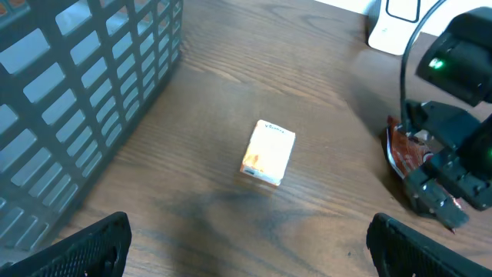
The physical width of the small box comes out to 2.0 inches.
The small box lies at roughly 12.2 inches from the camera.
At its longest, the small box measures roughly 2.9 inches.
